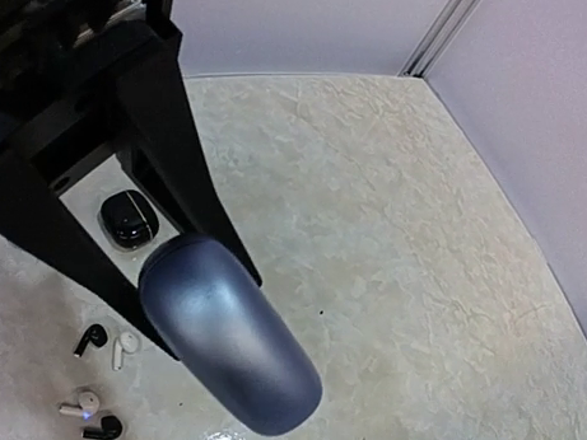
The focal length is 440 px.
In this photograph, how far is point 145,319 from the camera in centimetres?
11.4

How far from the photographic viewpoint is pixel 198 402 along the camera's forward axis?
314 mm

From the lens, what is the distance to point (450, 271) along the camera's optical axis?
1.593 feet

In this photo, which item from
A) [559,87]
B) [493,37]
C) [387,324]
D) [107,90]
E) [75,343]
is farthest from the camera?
[493,37]

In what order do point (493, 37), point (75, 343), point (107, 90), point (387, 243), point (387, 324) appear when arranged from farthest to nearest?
1. point (493, 37)
2. point (387, 243)
3. point (387, 324)
4. point (75, 343)
5. point (107, 90)

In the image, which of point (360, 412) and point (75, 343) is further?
point (360, 412)

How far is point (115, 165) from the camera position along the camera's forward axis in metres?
0.406

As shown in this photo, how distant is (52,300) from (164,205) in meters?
0.236

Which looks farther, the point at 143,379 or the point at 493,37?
the point at 493,37

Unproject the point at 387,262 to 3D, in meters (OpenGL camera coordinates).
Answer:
(0.101, -0.045, -0.458)

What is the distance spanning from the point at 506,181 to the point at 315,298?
0.417 m

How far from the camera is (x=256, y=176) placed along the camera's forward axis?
0.461 meters

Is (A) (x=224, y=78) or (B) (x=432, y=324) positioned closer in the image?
(B) (x=432, y=324)

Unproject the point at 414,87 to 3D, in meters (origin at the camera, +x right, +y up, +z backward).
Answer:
(0.203, 0.225, -0.691)

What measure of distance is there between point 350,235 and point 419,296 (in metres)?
0.100

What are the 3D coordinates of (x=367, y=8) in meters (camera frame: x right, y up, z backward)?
(0.109, 0.315, -0.588)

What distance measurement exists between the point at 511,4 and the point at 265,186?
1.584 feet

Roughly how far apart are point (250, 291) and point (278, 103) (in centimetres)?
46.6

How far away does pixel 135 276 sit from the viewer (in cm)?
35.4

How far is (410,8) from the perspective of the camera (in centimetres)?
61.8

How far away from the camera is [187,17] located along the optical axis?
0.481 meters

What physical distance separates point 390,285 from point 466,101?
0.404 meters

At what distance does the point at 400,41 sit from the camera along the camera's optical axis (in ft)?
2.235
